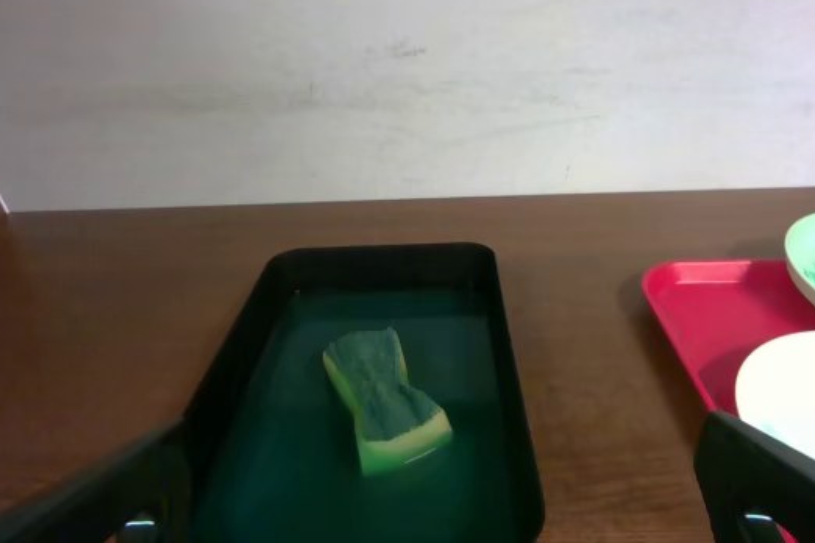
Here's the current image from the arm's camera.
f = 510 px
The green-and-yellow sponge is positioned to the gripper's left.
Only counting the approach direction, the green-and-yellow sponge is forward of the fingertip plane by 15.5 centimetres.
